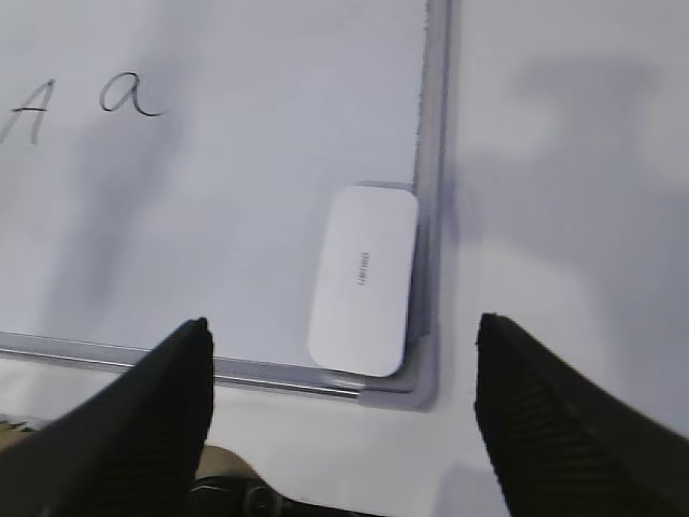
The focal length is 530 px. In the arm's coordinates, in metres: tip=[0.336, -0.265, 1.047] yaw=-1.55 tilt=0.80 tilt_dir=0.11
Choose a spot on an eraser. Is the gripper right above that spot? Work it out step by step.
Eraser: at (364, 278)
Where the gripper would land: (371, 408)
Error right in the image ≈ -0.001 m
Error up in the image ≈ 0.077 m
Image right, in the arm's axes = (cos(yaw), sin(yaw)) = (cos(-1.55), sin(-1.55)) = (0.021, -1.000)
Image up, in the arm's axes = (-sin(yaw), cos(yaw)) = (1.000, 0.021)
Move = error right * image right + error up * image up = -0.001 * (0.021, -1.000) + 0.077 * (1.000, 0.021) = (0.077, 0.003) m
New position = tip + move = (0.336, -0.265) + (0.077, 0.003) = (0.413, -0.262) m
Distance to move = sqrt(0.077^2 + 0.003^2) = 0.077 m
Lined up (within 0.02 m)? 0.077 >= 0.02, so no
